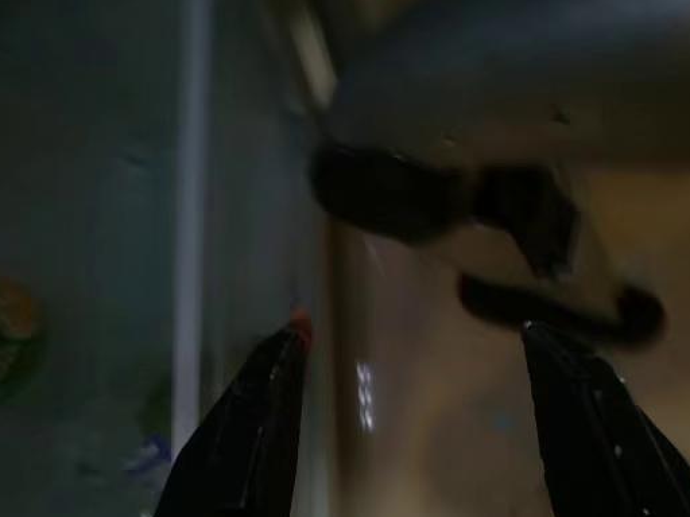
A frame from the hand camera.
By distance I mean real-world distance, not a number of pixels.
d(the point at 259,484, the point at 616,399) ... 2 in
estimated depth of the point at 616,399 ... 3 in
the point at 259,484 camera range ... 3 in
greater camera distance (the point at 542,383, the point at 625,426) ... the point at 542,383
